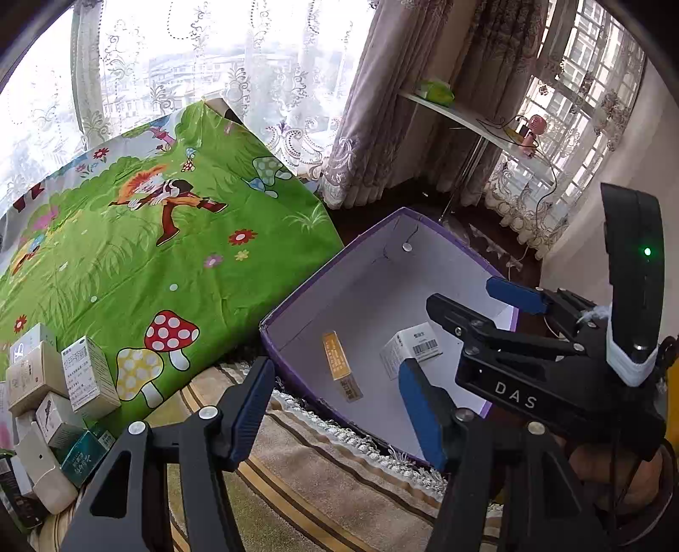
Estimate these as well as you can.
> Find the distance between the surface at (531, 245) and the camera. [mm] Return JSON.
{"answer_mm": 1334}
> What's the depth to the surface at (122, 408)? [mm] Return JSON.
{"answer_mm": 168}
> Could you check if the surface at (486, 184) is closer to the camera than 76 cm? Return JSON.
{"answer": false}
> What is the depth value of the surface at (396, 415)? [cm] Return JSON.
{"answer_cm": 31.7}
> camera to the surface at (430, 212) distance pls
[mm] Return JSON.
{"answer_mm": 1457}
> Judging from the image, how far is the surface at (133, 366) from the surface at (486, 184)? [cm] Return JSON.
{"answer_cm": 188.6}
